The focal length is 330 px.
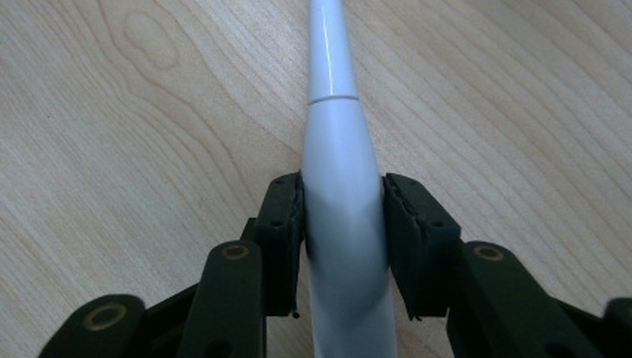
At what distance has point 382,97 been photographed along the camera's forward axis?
0.112 meters

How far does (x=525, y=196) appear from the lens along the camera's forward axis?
111mm

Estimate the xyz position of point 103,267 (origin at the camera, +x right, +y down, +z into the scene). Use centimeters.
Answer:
(-7.4, 3.1, 11.2)

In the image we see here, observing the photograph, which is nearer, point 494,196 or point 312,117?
point 312,117

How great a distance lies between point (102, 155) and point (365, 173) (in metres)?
0.092

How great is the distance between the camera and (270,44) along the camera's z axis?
0.113 metres

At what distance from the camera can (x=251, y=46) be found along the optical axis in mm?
113

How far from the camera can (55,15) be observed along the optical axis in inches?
4.50

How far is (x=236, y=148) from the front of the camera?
0.113 metres

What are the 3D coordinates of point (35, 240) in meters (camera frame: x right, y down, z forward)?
(-0.098, 0.022, 0.112)

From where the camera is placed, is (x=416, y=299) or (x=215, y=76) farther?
(x=215, y=76)

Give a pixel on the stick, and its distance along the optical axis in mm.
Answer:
(333, 90), 87 mm

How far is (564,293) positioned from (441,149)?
0.064 metres

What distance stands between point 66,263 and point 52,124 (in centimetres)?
4.9

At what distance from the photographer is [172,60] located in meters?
0.113

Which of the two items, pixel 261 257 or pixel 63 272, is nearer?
pixel 261 257

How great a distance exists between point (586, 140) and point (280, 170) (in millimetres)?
106

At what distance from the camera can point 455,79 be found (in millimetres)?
112
